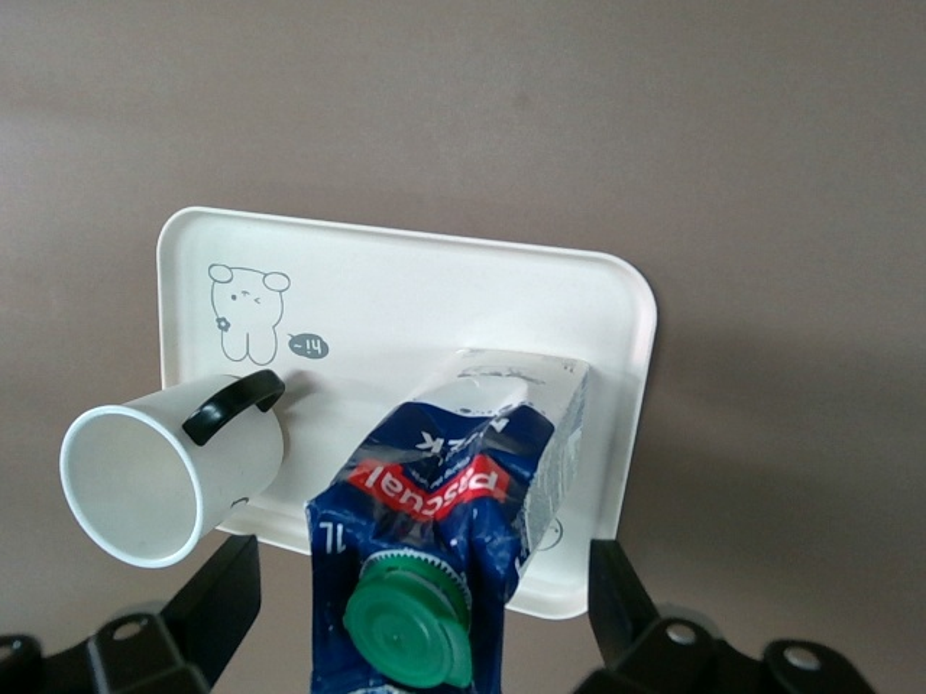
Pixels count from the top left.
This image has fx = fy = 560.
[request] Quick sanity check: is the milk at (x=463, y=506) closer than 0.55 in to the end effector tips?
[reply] no
